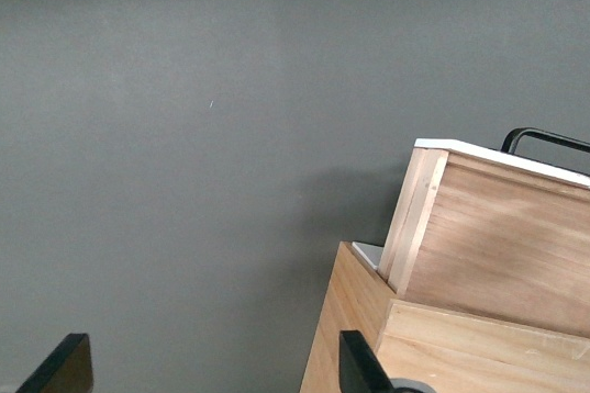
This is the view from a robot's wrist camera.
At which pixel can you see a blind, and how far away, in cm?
I'd need a view that shows the blind, and this one doesn't.
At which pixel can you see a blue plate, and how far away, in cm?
The camera can't see the blue plate from here.
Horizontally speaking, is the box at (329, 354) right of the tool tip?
yes
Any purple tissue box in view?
no
